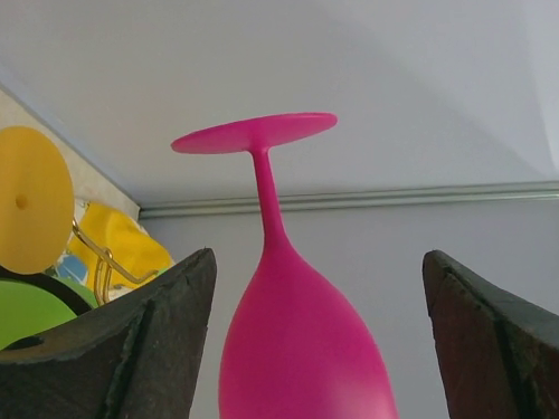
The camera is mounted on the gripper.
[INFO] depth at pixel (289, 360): 16 cm
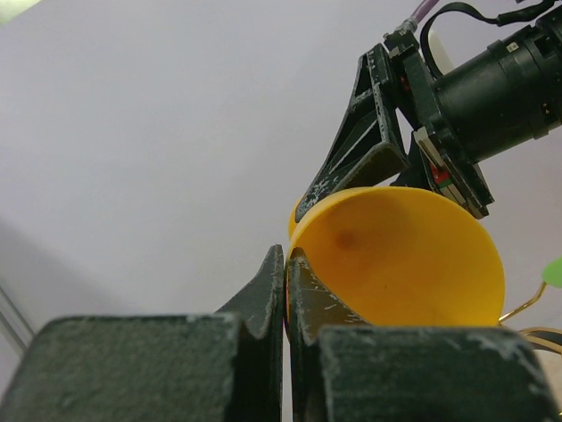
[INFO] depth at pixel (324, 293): 9 cm
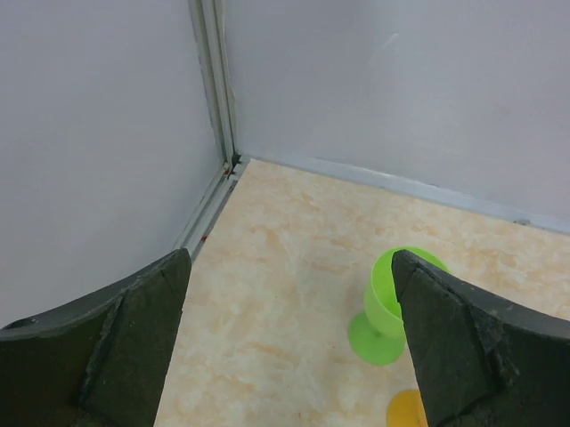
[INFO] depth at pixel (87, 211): 39 cm
